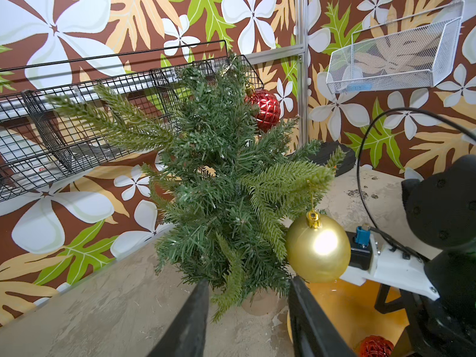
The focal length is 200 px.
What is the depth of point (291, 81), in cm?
81.7
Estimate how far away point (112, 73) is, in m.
0.452
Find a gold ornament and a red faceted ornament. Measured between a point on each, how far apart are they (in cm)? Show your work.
Gold ornament: at (317, 244), depth: about 16.4 cm
Red faceted ornament: at (267, 97), depth: about 24.8 cm
Gap in the image plane: about 14.8 cm
Depth gap = 24.8 - 16.4 = 8.4 cm
Straight-line distance = sqrt(gap in the image plane^2 + depth gap^2) = sqrt(14.8^2 + 8.4^2) = 17.0 cm
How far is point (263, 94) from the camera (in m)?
0.248
